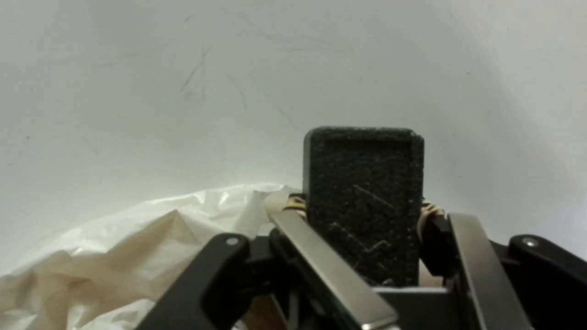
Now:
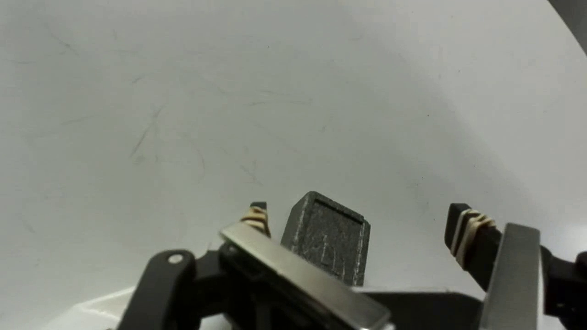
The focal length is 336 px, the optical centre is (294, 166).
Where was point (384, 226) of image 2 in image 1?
hidden
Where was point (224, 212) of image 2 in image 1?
[261, 151]
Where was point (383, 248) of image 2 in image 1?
hidden
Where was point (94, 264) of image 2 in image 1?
[148, 184]
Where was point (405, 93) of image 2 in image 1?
[446, 49]
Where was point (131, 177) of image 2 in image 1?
[181, 111]
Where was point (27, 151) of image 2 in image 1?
[93, 80]
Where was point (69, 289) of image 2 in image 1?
[127, 203]
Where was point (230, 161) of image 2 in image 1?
[269, 103]
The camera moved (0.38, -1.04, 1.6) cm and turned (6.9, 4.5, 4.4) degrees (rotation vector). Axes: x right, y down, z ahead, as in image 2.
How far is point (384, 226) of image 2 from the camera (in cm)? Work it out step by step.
Same point in image 1: hidden, so can't triangulate
Depth ≈ 27.2 cm
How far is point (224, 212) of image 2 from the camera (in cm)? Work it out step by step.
Same point in image 1: (261, 151)
Lens distortion: small
Corrected for the turn = (261, 151) rotated by (-6.9, -4.5, -4.4) degrees = (234, 195)
Disparity in y = 195 − 212 = -17 px
Pixels from centre = 195 − 166 = 29 px
Depth = (focal length × move down − pixels from centre × move ahead) ÷ disparity = (336 × (-1.04) − 29 × 1.6) ÷ (-17) = (-349.44 − 46.4) ÷ (-17) = -395.84 ÷ (-17) = 23.3 cm
